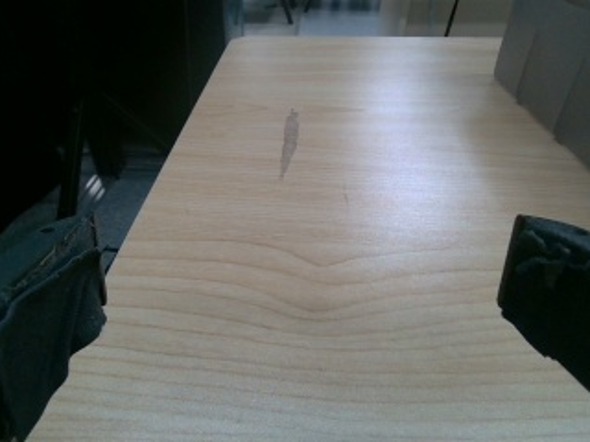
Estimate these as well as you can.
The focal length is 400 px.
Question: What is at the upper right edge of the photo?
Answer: Part of a grey, ridged object

Question: What's the distance to point [200, 203] from the camera position (centimeters)?
Answer: Depth: 20.1 centimeters.

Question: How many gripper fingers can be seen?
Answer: Two

Question: Work out how far the point seen at [579, 83] is from the camera's viewpoint. [centimeters]
Answer: Its depth is about 24.5 centimeters.

Question: Depth reading at point [509, 37] (centimeters)?
Answer: Close to 32.1 centimeters.

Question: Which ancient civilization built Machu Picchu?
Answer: The Inca

Question: For this photo, is point [325, 315] or point [196, 244] closer to the camera?
Answer: Point [325, 315], it seems.

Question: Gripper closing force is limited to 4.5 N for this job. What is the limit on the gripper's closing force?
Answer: 4.5 N

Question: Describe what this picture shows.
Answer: A light wood-grain tabletop with a dark mark on it, seen between two dark gripper fingers, with part of a grey object at the upper right.

